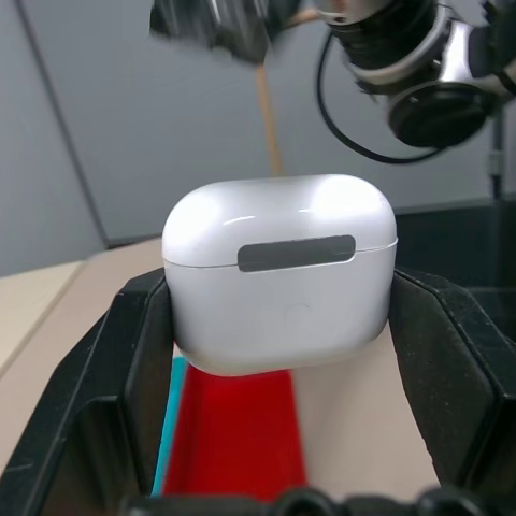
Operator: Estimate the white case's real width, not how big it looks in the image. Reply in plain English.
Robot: In reality, the white case is 4.7 centimeters wide.
